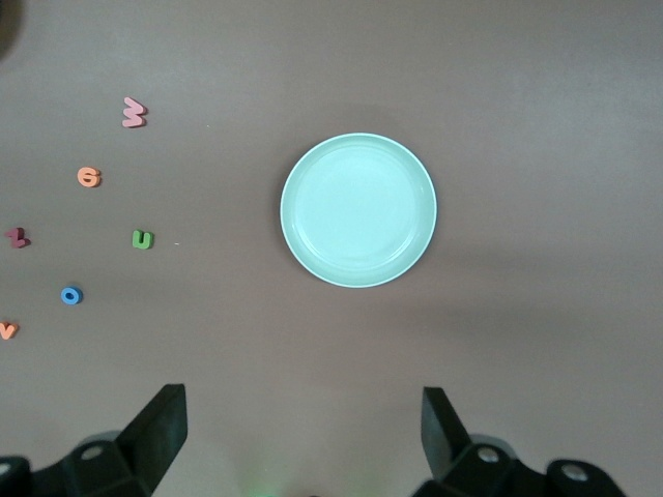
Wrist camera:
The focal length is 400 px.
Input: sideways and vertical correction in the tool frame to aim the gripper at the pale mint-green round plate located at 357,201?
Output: right 4.5 centimeters, then up 8.1 centimeters
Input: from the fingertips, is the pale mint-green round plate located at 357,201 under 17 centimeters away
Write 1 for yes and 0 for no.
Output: 0
